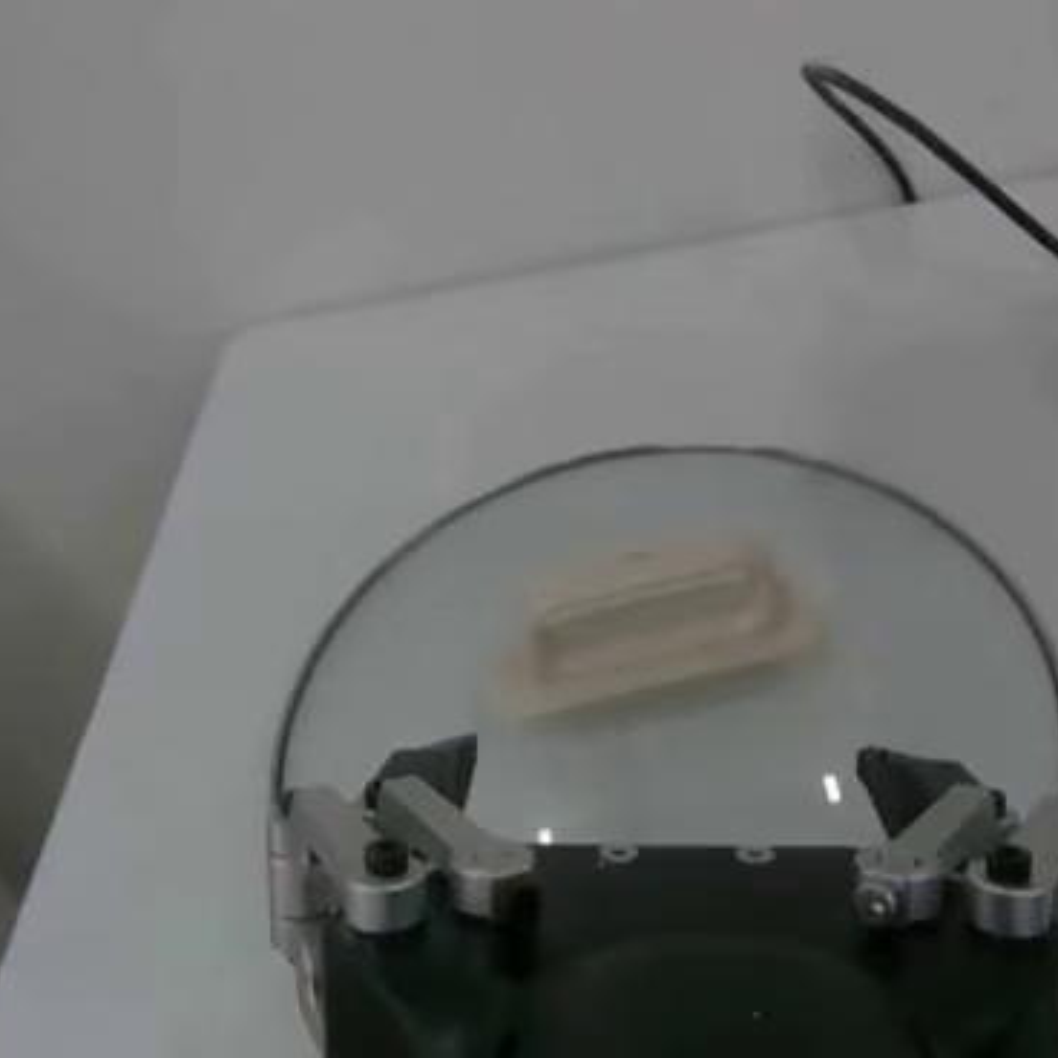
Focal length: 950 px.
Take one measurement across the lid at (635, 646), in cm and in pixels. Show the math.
Real size ≈ 27.6 cm
Edge pixels: (317, 646), (1047, 646)
Size in the image = 1047 − 317 = 730 px
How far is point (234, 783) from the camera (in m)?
0.340
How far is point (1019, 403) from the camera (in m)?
0.442
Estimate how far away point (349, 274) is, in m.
0.586
